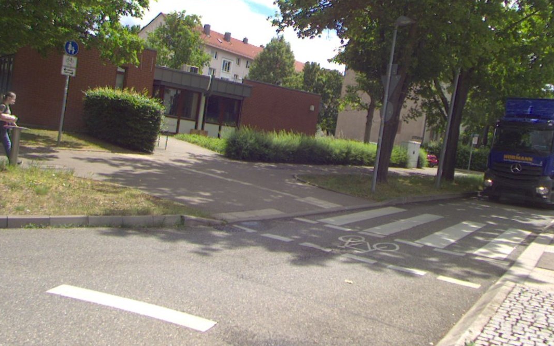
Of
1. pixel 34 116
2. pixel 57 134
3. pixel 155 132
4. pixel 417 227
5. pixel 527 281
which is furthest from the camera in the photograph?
pixel 34 116

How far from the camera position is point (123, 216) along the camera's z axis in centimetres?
743

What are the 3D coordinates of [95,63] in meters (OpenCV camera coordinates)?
(-7.30, -4.24, 20.50)

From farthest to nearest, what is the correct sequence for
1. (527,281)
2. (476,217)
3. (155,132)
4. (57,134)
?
(57,134) → (155,132) → (476,217) → (527,281)

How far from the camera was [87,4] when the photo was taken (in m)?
7.02

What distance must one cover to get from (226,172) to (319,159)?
31.8 feet

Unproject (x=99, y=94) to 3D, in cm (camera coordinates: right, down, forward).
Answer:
(-648, -273, 1855)

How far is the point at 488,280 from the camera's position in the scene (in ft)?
23.0

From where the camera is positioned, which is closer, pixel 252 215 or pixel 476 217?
pixel 252 215

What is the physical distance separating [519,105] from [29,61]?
18.6m

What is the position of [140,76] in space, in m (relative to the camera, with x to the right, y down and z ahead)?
(-5.80, -3.92, 21.59)

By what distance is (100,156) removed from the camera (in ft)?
46.3

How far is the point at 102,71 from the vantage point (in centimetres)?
2070

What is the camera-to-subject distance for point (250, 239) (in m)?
7.75

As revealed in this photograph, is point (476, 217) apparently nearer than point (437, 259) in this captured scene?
No

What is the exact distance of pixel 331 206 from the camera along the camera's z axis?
1217 cm

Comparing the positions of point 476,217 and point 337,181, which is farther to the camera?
point 337,181

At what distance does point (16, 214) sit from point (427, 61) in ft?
47.2

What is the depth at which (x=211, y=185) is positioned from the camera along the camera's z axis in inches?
487

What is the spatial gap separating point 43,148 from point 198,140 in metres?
10.5

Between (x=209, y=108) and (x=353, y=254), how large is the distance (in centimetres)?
2678

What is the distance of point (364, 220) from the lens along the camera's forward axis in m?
11.0

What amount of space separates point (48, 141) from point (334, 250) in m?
11.3
